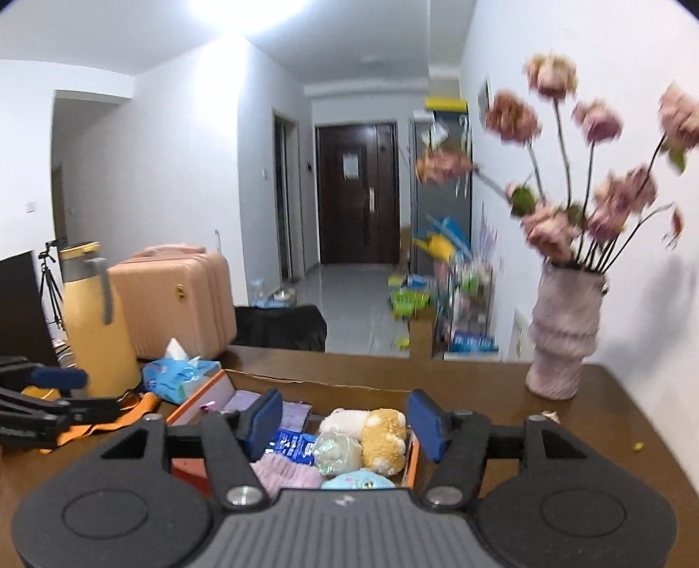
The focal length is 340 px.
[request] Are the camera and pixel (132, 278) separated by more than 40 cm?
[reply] Yes
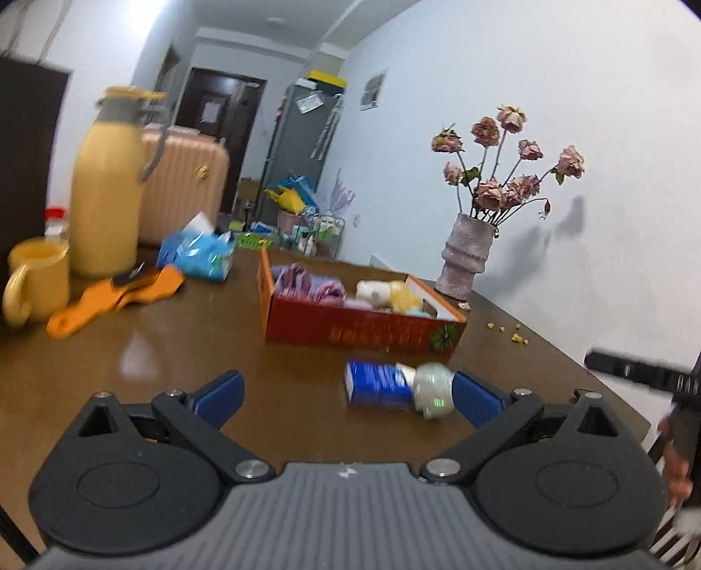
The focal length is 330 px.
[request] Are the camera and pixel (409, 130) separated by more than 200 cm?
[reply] No
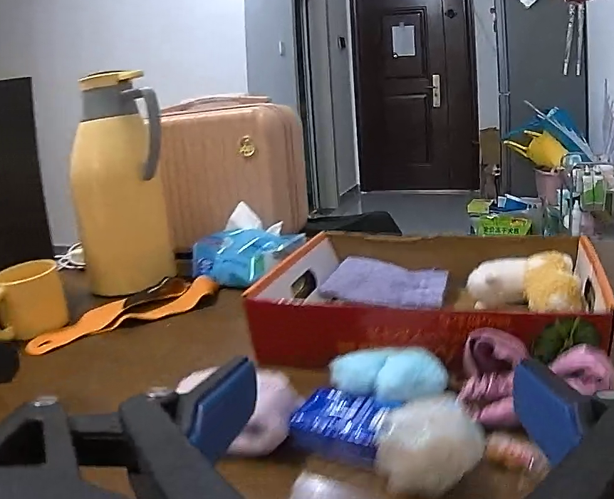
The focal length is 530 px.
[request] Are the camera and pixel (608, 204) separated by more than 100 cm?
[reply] Yes
